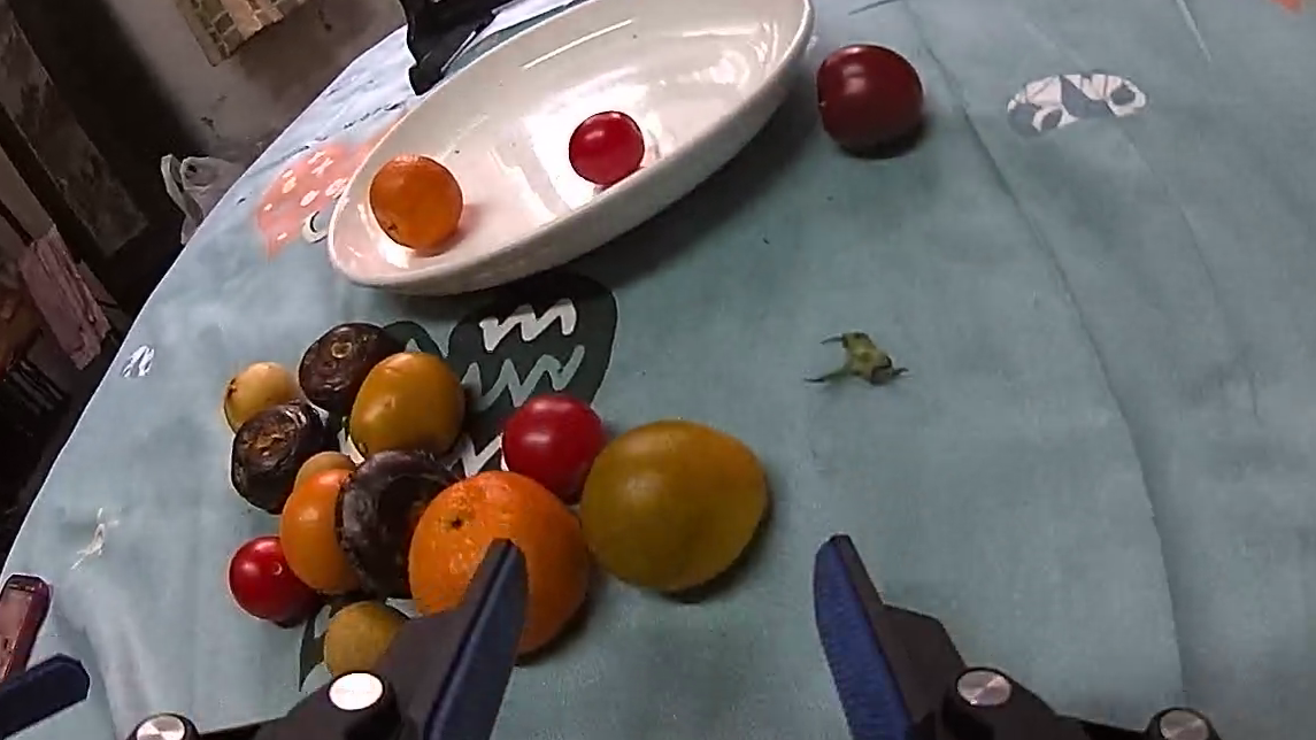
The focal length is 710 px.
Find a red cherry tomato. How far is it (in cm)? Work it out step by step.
Pixel: (609, 146)
Opposite edges: (575, 169), (638, 127)
Size in the image = √((638 − 575)² + (169 − 127)²) = 76 px
Actual size ≈ 3.0 cm
Depth = focal length × actual size / size in the image = 710 × 3.0 / 76 = 28.0 cm
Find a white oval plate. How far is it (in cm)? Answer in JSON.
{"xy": [692, 53], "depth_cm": 34.0}
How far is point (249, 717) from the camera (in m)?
0.185
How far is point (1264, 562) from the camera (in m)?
0.101
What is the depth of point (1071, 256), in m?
0.171
